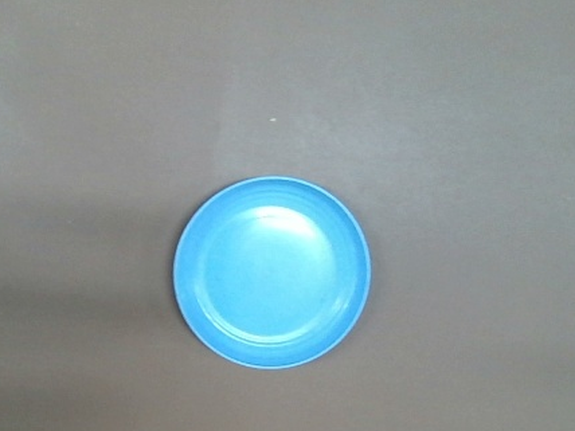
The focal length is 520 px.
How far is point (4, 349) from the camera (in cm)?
56.7
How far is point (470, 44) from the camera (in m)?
0.496
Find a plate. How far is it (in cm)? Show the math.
Position in the image: (273, 271)
Opposite edges: (173, 273), (371, 273)
Apparent size = 371 - 173 = 198 px
Physical size ≈ 19.9 cm
Depth = focal length * physical size / apparent size = 520 * 19.9 / 198 = 52.3 cm
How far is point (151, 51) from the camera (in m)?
0.501
